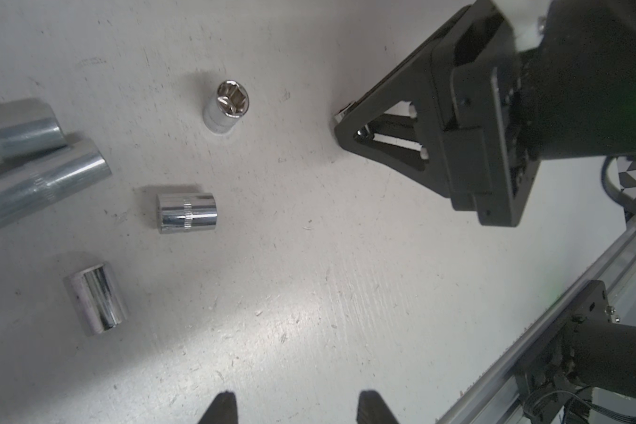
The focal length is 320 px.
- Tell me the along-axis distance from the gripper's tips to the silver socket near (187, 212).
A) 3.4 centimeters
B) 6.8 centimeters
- B) 6.8 centimeters
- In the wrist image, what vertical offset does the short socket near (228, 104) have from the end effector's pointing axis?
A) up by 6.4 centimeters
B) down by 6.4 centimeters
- A) up by 6.4 centimeters
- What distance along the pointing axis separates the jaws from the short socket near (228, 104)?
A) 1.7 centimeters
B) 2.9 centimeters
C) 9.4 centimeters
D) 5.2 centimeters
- C) 9.4 centimeters
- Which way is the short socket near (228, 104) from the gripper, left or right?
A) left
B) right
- A) left
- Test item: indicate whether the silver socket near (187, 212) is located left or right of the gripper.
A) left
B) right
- A) left
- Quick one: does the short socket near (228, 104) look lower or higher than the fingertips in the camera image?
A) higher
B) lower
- A) higher
